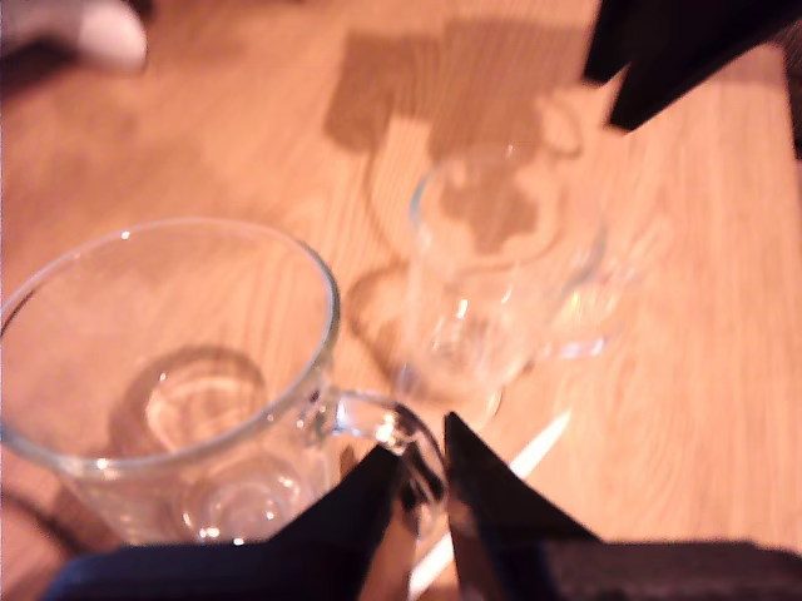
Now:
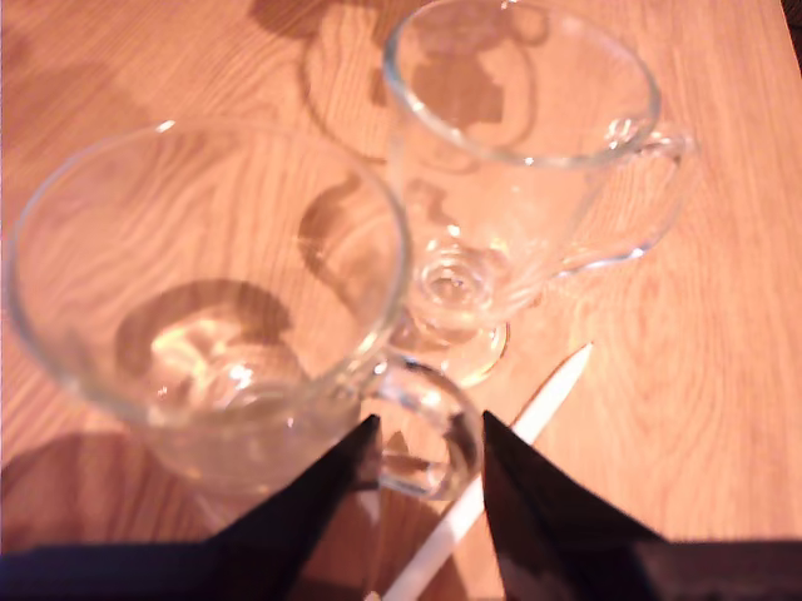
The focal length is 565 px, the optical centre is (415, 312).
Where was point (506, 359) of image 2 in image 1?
[499, 418]
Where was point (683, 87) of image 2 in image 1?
[683, 183]
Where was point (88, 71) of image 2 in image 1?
[181, 151]
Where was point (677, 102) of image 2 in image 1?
[675, 197]
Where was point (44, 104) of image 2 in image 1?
[145, 178]
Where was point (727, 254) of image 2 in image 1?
[702, 340]
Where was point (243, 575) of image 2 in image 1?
on the gripper
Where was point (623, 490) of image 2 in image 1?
hidden
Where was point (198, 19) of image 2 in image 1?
[272, 108]
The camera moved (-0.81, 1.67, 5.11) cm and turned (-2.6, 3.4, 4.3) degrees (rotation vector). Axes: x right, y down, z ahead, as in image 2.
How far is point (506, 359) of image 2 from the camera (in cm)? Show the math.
Same point in image 1: (499, 418)
Lens distortion: small
Without the rotation = (499, 418) rotated by (2.6, -3.4, -4.3) degrees = (471, 386)
Disparity in x = 471 - 506 = -35 px
Pixels from centre = 471 - 415 = 56 px
Depth = (focal length * move right - pixels from centre * move ahead) / disparity = (565 * (-0.81) - 56 * 5.11) / (-35) = (-457.65 - 286.16) / (-35) = -743.81 / (-35) = 21.3 cm
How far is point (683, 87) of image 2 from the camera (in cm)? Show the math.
Same point in image 1: (683, 183)
Lens distortion: small
Without the rotation = (683, 183) rotated by (2.6, -3.4, -4.3) degrees = (635, 141)
Disparity in y = 141 - 87 = 54 px
Pixels from centre = 141 - 312 = -171 px
Depth = (focal length * move down - pixels from centre * move ahead) / disparity = (565 * 1.67 - (-171) * 5.11) / 54 = (943.55 - (-873.81)) / 54 = 1817.36 / 54 = 33.7 cm
